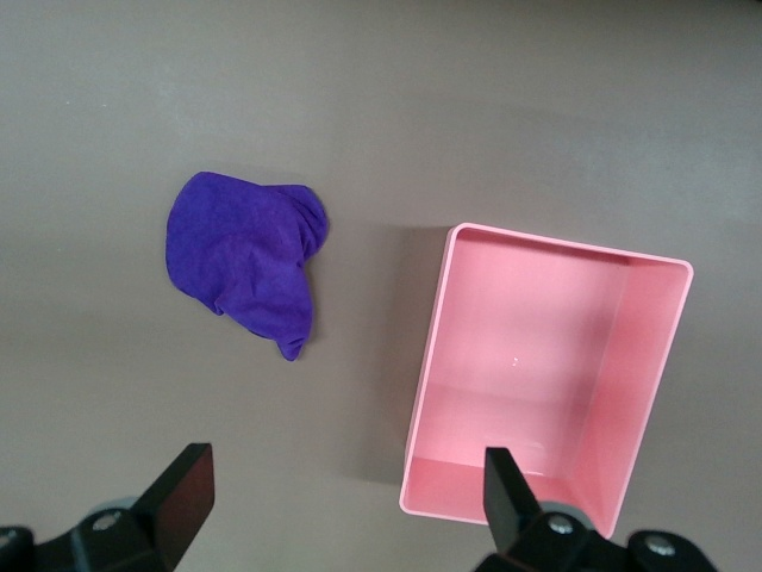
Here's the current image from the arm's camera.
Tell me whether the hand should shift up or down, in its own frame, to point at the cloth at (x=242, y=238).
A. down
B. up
B
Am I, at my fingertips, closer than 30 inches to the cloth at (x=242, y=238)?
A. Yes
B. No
A
